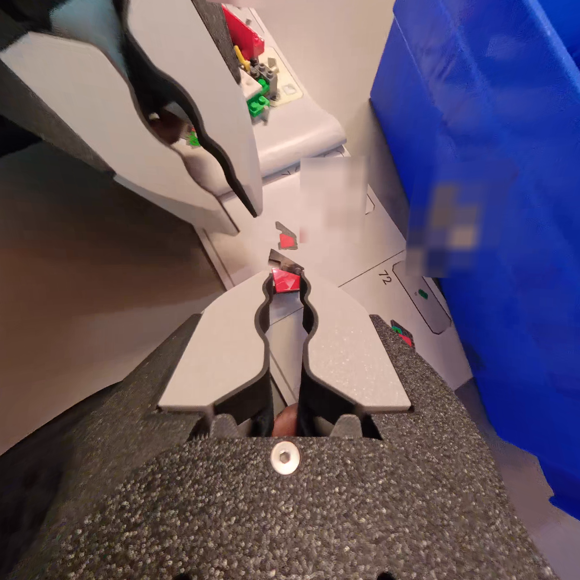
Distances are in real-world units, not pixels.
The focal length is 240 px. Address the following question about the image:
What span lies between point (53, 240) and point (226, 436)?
6.71 inches

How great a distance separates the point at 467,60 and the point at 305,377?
157mm

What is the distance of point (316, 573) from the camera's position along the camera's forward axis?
37 millimetres

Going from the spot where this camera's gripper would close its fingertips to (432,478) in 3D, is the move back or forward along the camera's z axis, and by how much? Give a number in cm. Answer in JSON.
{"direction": "back", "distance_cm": 9.7}

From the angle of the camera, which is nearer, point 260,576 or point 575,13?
point 260,576

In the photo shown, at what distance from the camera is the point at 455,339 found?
16.1cm

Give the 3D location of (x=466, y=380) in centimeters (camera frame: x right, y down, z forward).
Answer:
(11.3, 5.8, 15.5)

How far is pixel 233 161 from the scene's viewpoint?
0.11m

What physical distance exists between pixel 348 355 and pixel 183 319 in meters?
0.11

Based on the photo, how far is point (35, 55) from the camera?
78 mm

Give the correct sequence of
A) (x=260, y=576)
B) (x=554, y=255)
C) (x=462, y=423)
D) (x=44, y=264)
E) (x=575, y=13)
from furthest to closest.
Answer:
(x=575, y=13) > (x=44, y=264) > (x=554, y=255) > (x=462, y=423) > (x=260, y=576)

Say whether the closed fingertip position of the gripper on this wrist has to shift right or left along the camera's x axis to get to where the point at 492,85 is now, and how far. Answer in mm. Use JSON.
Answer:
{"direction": "right", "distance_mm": 88}

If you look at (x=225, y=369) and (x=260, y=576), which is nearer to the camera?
(x=260, y=576)

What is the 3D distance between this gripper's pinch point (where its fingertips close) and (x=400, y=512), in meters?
0.11

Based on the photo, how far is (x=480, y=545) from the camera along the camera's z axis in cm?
4.0

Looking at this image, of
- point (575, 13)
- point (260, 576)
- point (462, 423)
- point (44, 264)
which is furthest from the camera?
point (575, 13)

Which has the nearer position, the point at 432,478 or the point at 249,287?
the point at 432,478

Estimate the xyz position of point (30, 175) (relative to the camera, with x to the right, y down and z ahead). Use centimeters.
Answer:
(-16.5, -7.3, 15.5)

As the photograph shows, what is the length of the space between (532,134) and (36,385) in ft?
0.84

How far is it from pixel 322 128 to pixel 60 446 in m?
0.24

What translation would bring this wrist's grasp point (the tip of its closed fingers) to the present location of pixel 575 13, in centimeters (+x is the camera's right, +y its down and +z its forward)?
(21.3, -19.7, 3.6)

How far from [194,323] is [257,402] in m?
0.04

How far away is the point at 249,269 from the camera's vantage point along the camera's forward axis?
15.7 cm

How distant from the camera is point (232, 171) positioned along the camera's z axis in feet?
0.37

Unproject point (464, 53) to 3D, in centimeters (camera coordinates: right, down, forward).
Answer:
(8.1, -11.0, 11.3)

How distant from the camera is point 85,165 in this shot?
0.16 metres

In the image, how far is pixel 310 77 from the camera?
199 millimetres
